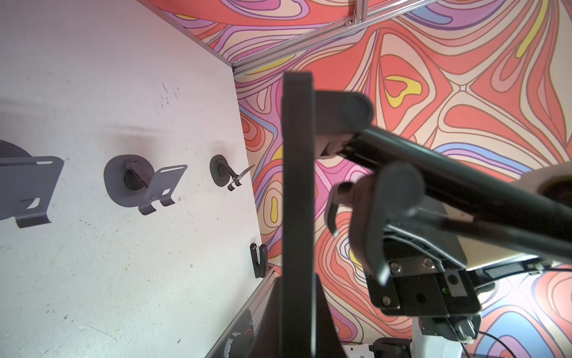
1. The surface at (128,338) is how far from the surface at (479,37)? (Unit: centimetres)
98.8 centimeters
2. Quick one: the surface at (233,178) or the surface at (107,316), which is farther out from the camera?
the surface at (233,178)
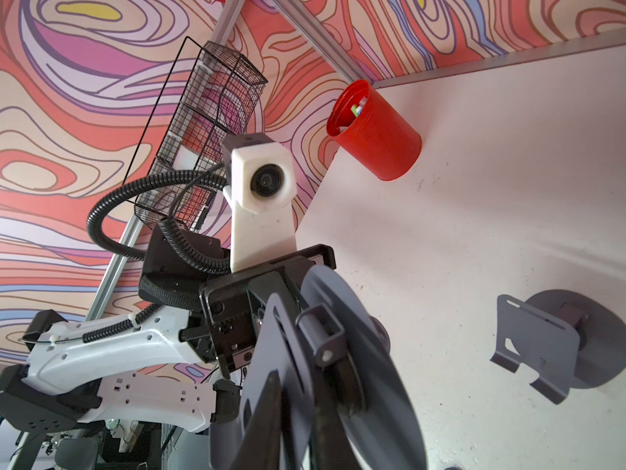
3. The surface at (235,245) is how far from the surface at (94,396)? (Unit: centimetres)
34.6 centimeters
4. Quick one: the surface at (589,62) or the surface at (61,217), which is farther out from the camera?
the surface at (61,217)
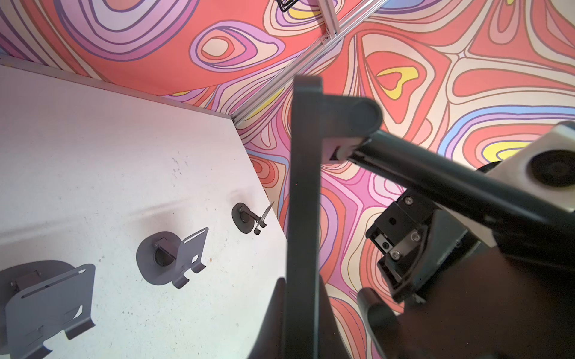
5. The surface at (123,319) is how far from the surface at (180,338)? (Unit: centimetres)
9.2 centimeters
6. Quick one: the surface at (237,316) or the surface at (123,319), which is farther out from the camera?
the surface at (237,316)
